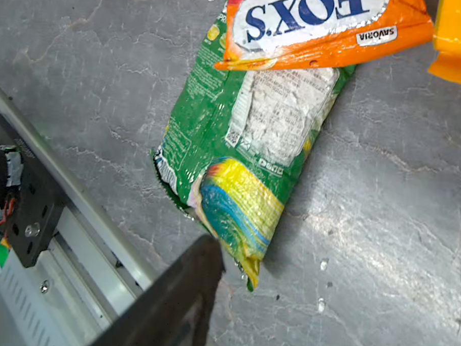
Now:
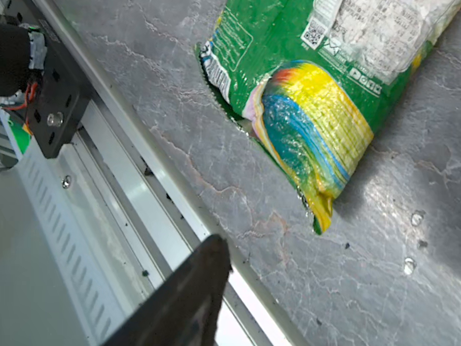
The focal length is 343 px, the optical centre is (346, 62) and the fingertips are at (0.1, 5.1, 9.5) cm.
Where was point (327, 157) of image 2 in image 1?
[249, 229]
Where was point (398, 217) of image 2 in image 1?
[311, 266]
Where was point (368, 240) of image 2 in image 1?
[292, 289]
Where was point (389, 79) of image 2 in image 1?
[287, 162]
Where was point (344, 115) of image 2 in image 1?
[257, 194]
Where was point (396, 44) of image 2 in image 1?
[288, 137]
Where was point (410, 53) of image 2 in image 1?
[300, 141]
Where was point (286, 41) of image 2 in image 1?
[214, 142]
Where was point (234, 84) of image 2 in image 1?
[179, 180]
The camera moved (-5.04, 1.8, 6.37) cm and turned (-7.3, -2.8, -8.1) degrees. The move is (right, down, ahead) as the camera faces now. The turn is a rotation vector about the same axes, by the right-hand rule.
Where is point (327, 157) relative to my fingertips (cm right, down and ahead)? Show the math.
Same point in image 1: (249, 229)
Lens distortion: small
Corrected for the turn = (249, 229) rotated by (7.3, 2.8, 8.1) degrees = (253, 163)
Disparity in x = 253 - 327 = -74 px
Pixels from centre = 253 - 346 = -93 px
Depth = (focal length * move right - pixels from centre * move ahead) / disparity = (343 * (-5.04) - (-93) * 6.37) / (-74) = (-1728.72 - (-592.41)) / (-74) = -1136.31 / (-74) = 15.4 cm
Right of the camera ≈ -0.9 cm
Down from the camera ≈ 4.0 cm
Offset = (right, down, depth) - fingertips = (-0.9, 4.0, 15.4) - (0.1, 5.1, 9.5) = (-1.0, -1.1, 5.9) cm
Between the fingers? no
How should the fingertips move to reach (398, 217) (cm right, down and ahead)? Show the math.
Same point in image 1: (311, 266)
Lens distortion: small
Corrected for the turn = (311, 266) rotated by (7.3, 2.8, 8.1) degrees = (306, 205)
Disparity in x = 306 - 398 = -92 px
Pixels from centre = 306 - 346 = -40 px
Depth = (focal length * move right - pixels from centre * move ahead) / disparity = (343 * (-5.04) - (-40) * 6.37) / (-92) = (-1728.72 - (-254.8)) / (-92) = -1473.92 / (-92) = 16.0 cm
Right of the camera ≈ 2.4 cm
Down from the camera ≈ 6.8 cm
Offset = (right, down, depth) - fingertips = (2.4, 6.8, 16.0) - (0.1, 5.1, 9.5) = (2.3, 1.7, 6.5) cm
Between the fingers? no
